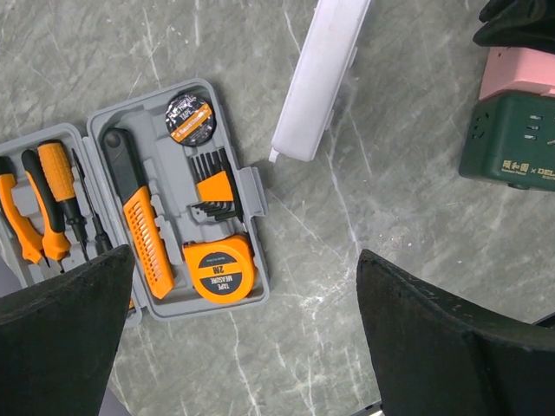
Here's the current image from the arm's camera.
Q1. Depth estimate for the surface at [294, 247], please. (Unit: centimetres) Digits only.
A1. 34.4

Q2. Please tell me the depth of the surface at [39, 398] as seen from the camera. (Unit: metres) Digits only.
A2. 0.082

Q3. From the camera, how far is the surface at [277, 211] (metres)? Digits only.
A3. 0.339

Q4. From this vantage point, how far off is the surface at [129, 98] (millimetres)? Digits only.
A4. 335

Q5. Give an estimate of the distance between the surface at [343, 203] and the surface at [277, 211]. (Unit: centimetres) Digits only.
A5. 5.9

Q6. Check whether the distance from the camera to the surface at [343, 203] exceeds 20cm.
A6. Yes

